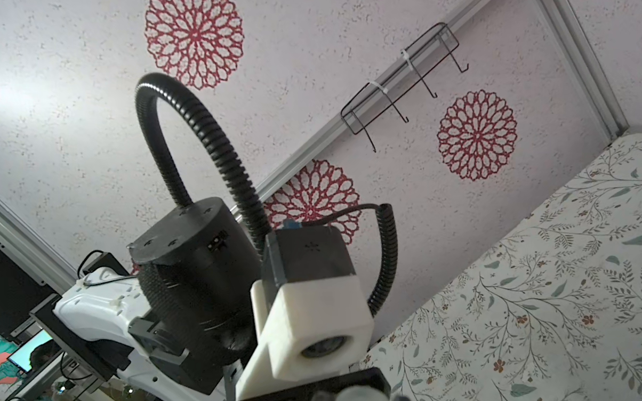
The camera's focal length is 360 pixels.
[request] Identify the one closer to the camera: the spot at pixel (253, 395) or the spot at pixel (39, 133).
[reply] spot at pixel (253, 395)
[request] What's the camera's distance to the spot at pixel (19, 186) (mm)? Leave out the unit.
[reply] 736
[request] What depth does the camera see the spot at pixel (102, 144) at (mm)? Leave out the unit.
[reply] 720
[request] Can you tell me which is farther away, the spot at pixel (109, 198) or the spot at pixel (229, 349)?
[reply] spot at pixel (109, 198)
[request] From where this photo was taken, how far away is the spot at pixel (582, 263) (mm)? Leave out the unit.
[reply] 486
